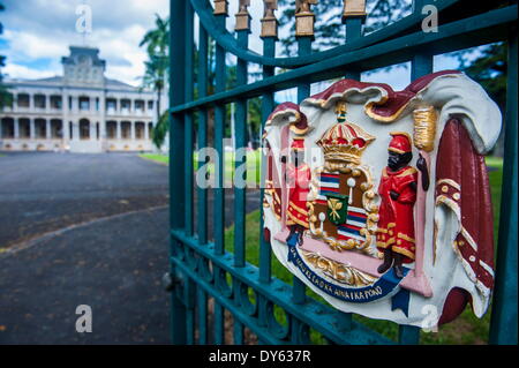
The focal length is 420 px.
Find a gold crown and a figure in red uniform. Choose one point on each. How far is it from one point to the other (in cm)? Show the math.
Gold crown: at (345, 142), depth ≈ 100.2 cm
Figure in red uniform: at (398, 204), depth ≈ 93.2 cm
Offset across the image ≈ 17.7 cm
Depth offset = 100.2 - 93.2 = 7.0 cm
Total distance = sqrt(offset across the image^2 + depth offset^2) = sqrt(17.7^2 + 7.0^2) = 19.0 cm
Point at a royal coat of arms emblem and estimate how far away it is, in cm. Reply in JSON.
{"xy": [385, 195], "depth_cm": 94.1}
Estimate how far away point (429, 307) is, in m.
0.914
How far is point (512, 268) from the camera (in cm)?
84.6
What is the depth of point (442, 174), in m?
0.872
